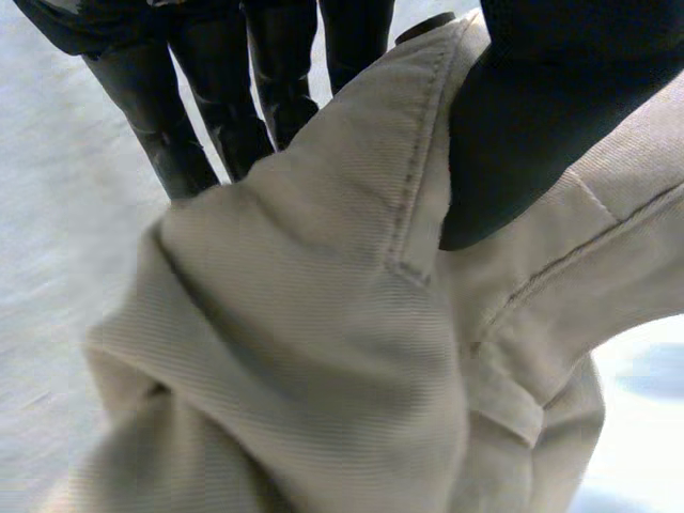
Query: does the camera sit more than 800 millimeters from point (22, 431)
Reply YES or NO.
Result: NO
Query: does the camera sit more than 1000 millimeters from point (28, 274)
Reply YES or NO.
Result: NO
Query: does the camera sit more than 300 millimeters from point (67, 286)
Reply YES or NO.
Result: YES
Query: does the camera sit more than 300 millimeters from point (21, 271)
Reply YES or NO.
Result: YES
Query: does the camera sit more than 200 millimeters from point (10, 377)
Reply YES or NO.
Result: YES
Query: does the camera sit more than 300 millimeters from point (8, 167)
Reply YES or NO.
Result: YES
